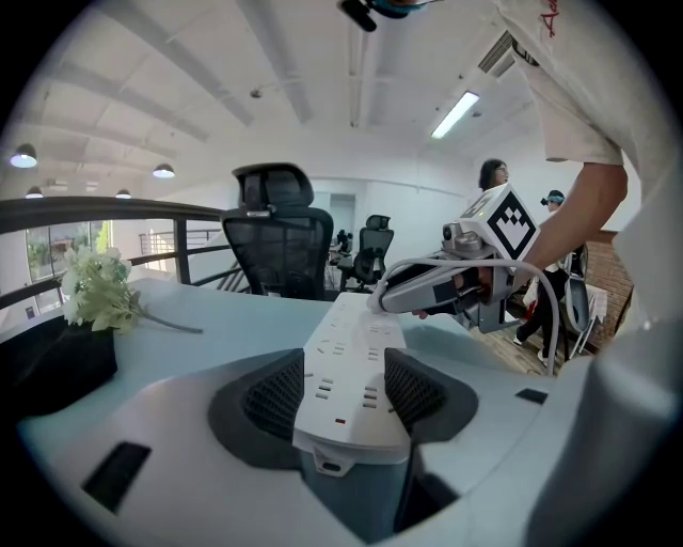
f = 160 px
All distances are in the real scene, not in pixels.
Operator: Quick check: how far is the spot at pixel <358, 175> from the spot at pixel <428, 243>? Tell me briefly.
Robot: Looks like 7 ft.
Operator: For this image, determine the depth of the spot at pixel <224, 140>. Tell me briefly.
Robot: Roughly 10 ft.
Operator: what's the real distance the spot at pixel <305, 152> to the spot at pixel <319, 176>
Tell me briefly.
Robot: It comes to 2 ft.
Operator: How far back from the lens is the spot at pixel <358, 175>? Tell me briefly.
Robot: Somewhere near 10 ft.
